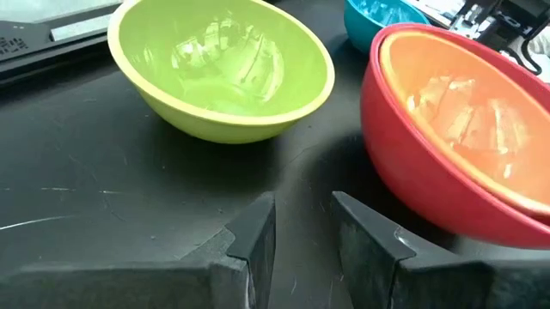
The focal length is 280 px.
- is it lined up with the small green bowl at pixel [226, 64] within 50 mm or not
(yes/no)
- no
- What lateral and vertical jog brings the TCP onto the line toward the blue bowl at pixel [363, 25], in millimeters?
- right 122 mm, up 102 mm
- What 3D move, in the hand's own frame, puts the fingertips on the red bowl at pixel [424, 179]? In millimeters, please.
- right 101 mm, down 32 mm, forward 94 mm
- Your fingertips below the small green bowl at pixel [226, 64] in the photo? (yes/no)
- yes
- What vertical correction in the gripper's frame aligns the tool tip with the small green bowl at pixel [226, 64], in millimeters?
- up 47 mm
